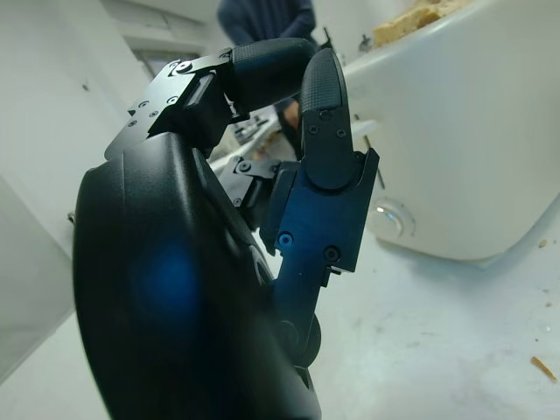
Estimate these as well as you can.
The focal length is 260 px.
How far from the camera would you say the surface at (542, 185) is? Don't use digits. Nineteen centimetres.
Depth estimate for the surface at (518, 94), please. Don't use digits. Sixteen centimetres.
Depth of the surface at (430, 158) from the viewer? Don't use digits. Seventeen centimetres.
How far into the scene is the surface at (491, 231), counting from the camera? Don't use digits. Eighteen centimetres.
Please tell me whether the surface at (311, 283) or the surface at (183, 30) is farther from the camera. The surface at (183, 30).
Tell me if the surface at (430, 297) is nearer to the camera than 12 centimetres. No.
How far would I have to move to get from the surface at (491, 231) to the surface at (542, 185) in a straight line? Don't use digits. Six centimetres.
